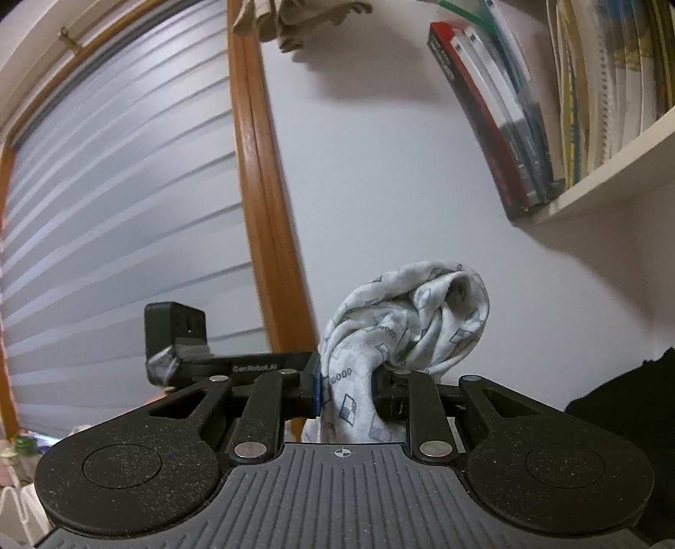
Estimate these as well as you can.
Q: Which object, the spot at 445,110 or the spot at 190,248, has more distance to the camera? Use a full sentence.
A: Between the spot at 445,110 and the spot at 190,248, the one lying at greater depth is the spot at 190,248.
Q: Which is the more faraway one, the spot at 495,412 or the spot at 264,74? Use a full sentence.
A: Between the spot at 495,412 and the spot at 264,74, the one lying at greater depth is the spot at 264,74.
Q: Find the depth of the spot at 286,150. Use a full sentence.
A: In camera coordinates, the spot at 286,150 has a depth of 467 millimetres.
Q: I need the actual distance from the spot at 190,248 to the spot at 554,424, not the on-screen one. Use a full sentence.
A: The distance from the spot at 190,248 to the spot at 554,424 is 614 millimetres.
